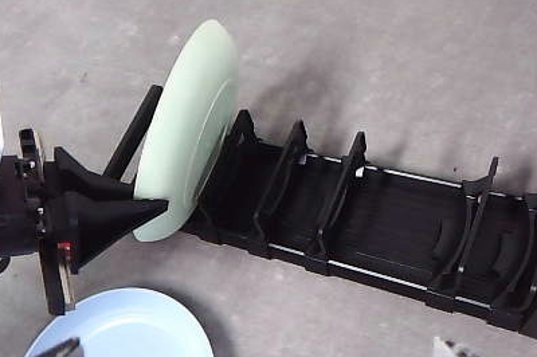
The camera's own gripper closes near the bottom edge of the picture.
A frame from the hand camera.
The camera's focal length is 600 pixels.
Prompt: The rack seen at (395, 222): still ahead of the fingertips after they advance 80 centimetres in the direction they face? Return a boolean.
Response: False

Prompt: How far left or right should I steer the arm to line up with the rack seen at (395, 222)? I need it in centimetres. Use a full sentence.
Response: The arm's lateral step to align the jaws with the rack seen at (395, 222) is 11.5 centimetres right.

